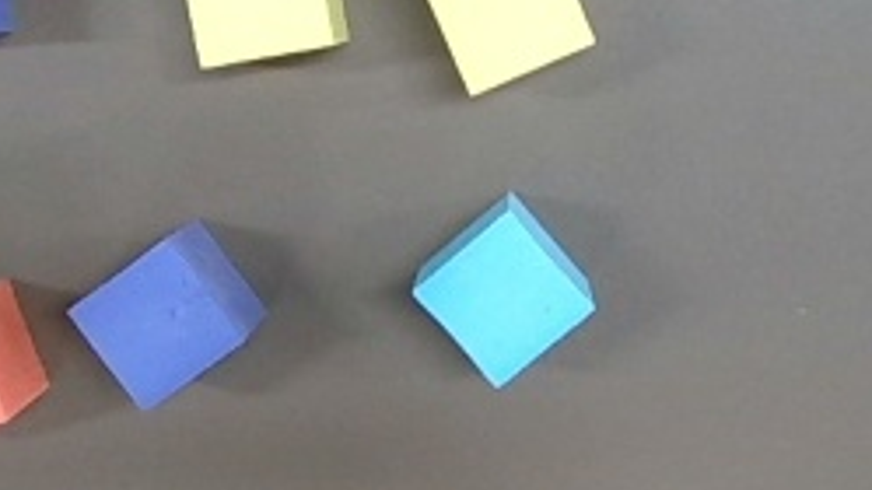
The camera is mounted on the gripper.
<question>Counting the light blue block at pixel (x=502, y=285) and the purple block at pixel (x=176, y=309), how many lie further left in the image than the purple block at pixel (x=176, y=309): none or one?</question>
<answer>none</answer>
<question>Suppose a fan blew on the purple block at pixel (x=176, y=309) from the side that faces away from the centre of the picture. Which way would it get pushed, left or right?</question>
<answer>right</answer>
